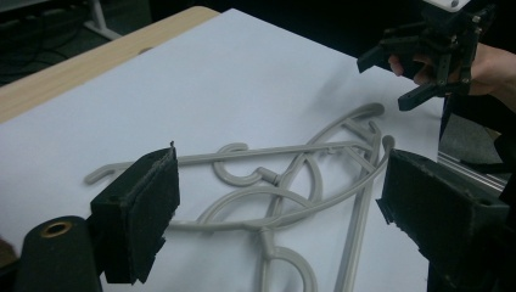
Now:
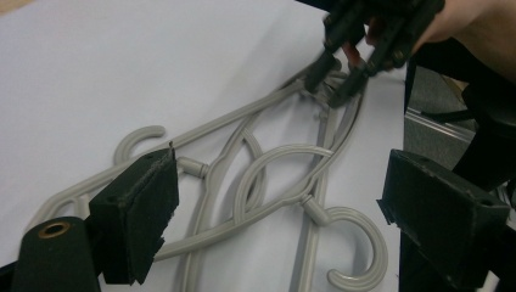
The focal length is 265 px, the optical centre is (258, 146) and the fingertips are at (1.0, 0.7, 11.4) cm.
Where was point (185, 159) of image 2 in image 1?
[264, 170]
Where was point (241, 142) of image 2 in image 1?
[304, 162]
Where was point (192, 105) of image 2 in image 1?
[268, 130]
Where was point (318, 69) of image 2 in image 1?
[365, 111]
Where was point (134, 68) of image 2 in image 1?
[224, 98]
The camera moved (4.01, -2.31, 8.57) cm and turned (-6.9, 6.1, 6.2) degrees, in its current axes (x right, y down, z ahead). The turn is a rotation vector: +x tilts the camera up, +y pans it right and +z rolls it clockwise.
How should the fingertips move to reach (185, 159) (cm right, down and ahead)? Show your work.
Same point in image 1: (264, 170)
Lens distortion: small
Without the rotation = (264, 170) rotated by (6.9, -6.1, -6.2) degrees = (237, 139)
Shift in x = 237 − 185 = 52 px
Pixels from centre = 237 − 258 = -21 px
Depth = (focal length × move right − pixels from centre × move ahead) / shift = (265 × 4.01 − (-21) × 8.57) / 52 = (1062.65 − (-179.97)) / 52 = 1242.62 / 52 = 23.9 cm
Right of the camera = (x − centre x) × depth / focal length = (185 − 258) × 23.9 / 265 = -6.6 cm
Down from the camera = (y − centre y) × depth / focal length = (159 − 146) × 23.9 / 265 = 1.2 cm
From the fingertips = (right, down, depth) − fingertips = (-6.6, 1.2, 23.9) − (1.0, 0.7, 11.4) = (-7.6, 0.5, 12.5) cm
Is that point where the fingertips would close? no
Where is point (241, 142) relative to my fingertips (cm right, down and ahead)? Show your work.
Same point in image 1: (304, 162)
Lens distortion: small
Without the rotation = (304, 162) rotated by (6.9, -6.1, -6.2) degrees = (275, 127)
Shift in x = 275 − 241 = 34 px
Pixels from centre = 275 − 258 = 17 px
Depth = (focal length × move right − pixels from centre × move ahead) / shift = (265 × 4.01 − 17 × 8.57) / 34 = (1062.65 − 145.69) / 34 = 916.96 / 34 = 27.0 cm
Right of the camera = (x − centre x) × depth / focal length = (241 − 258) × 27.0 / 265 = -1.7 cm
Down from the camera = (y − centre y) × depth / focal length = (142 − 146) × 27.0 / 265 = -0.4 cm
From the fingertips = (right, down, depth) − fingertips = (-1.7, -0.4, 27.0) − (1.0, 0.7, 11.4) = (-2.7, -1.1, 15.6) cm
Is that point where the fingertips would close? no
